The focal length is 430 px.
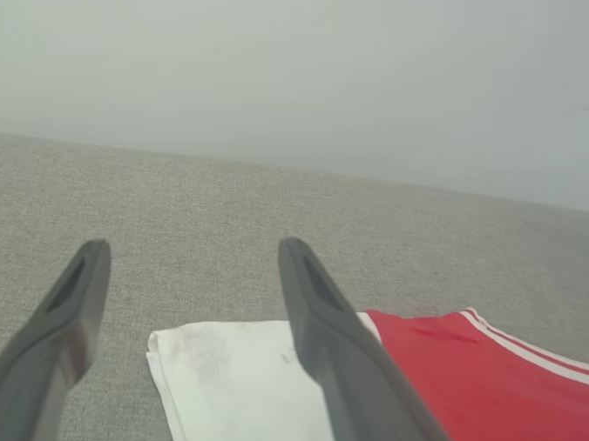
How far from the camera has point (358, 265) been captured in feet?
1.093

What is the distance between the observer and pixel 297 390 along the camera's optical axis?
231mm

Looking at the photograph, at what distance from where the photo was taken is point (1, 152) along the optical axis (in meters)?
0.358

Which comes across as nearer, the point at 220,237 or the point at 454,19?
the point at 220,237

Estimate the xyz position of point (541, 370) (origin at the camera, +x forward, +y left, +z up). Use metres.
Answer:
(0.293, -0.152, -0.093)

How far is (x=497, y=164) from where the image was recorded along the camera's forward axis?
0.731 meters

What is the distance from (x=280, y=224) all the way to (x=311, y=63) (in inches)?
12.31

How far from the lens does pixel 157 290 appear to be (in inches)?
10.23

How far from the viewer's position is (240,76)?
22.57 inches

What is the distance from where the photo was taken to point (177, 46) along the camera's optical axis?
1.758 ft

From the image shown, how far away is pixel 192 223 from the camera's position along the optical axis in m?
0.325

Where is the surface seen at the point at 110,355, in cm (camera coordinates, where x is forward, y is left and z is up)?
(21.5, 9.8, -7.3)

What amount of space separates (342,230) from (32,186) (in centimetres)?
26.0

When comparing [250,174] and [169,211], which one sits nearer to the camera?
[169,211]

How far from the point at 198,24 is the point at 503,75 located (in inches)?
16.51

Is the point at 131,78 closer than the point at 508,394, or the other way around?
the point at 508,394

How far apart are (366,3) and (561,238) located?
0.343 metres

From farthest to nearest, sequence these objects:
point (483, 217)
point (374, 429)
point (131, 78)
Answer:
point (131, 78) → point (483, 217) → point (374, 429)

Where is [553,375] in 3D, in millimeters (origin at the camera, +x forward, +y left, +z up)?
(293, -159, -96)

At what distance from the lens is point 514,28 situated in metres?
0.600

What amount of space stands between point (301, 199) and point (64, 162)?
0.224 metres

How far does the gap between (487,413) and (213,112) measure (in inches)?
19.05

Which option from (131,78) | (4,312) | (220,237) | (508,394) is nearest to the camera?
(4,312)
